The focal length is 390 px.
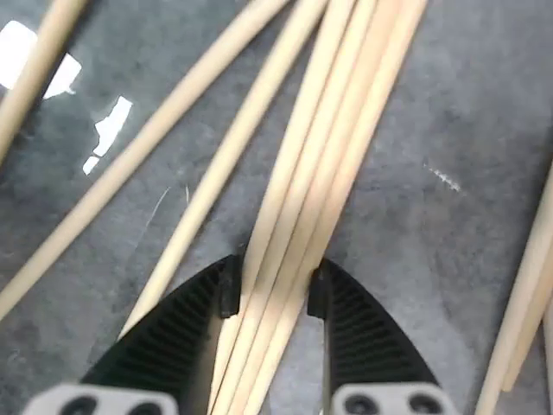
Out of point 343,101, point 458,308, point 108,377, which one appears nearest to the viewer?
point 108,377

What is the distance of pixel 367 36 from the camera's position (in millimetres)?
94

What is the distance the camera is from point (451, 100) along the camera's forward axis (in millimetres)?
101

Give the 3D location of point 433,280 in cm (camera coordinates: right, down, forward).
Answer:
(4.6, 2.3, 12.2)

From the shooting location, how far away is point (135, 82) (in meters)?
0.10

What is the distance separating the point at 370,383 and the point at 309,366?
0.06m

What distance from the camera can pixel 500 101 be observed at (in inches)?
3.98

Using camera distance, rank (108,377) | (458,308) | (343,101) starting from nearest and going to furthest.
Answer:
(108,377) < (343,101) < (458,308)

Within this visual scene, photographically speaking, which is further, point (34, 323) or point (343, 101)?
point (34, 323)

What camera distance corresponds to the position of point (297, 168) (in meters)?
0.11

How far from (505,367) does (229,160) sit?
0.12 m

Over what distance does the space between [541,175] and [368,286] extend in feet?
0.19

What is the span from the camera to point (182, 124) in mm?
103

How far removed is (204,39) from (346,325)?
0.08 m

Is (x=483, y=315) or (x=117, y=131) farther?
(x=483, y=315)

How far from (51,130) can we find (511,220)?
0.13m

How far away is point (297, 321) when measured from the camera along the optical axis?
0.13m

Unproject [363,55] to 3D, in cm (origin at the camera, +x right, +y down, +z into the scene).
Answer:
(1.9, -3.7, 9.6)

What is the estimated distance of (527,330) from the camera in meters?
0.13

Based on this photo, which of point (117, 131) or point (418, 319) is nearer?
point (117, 131)

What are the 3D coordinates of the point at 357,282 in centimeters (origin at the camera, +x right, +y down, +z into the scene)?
(2.1, 2.1, 11.2)

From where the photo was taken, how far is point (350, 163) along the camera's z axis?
4.20 inches

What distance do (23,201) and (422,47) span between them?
4.54 inches
